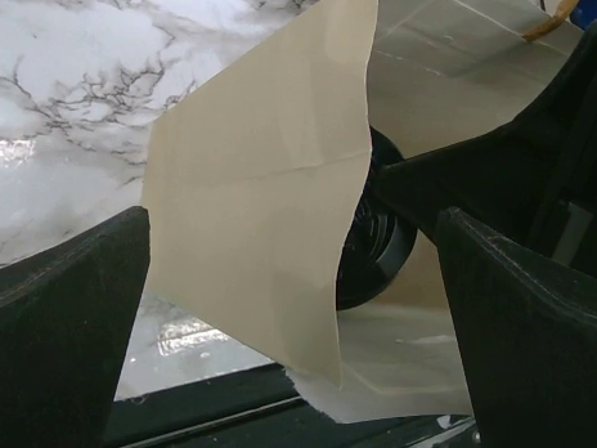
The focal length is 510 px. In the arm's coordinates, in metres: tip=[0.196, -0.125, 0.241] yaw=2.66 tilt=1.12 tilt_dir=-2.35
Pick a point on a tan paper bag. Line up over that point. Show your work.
Tan paper bag: pixel (274, 175)
Going straight down, the gripper lands at: (293, 219)
Offset right in the picture ≈ 0.002 m
Offset up in the picture ≈ 0.014 m
Picture right, in the arm's axes = (cos(yaw), sin(yaw)) = (cos(2.66), sin(2.66)) = (-0.886, 0.463)
Picture up, in the arm's axes = (-sin(yaw), cos(yaw)) = (-0.463, -0.886)
Move = offset right × picture right + offset up × picture up = 0.002 × (-0.886, 0.463) + 0.014 × (-0.463, -0.886) = (-0.008, -0.011) m
New position = tip + move = (0.196, -0.125) + (-0.008, -0.011) = (0.188, -0.136) m
Length of the move = √((-0.008)² + (-0.011)²) = 0.014 m
Lined up before moving (within 0.02 m)? 0.014 < 0.02, so yes
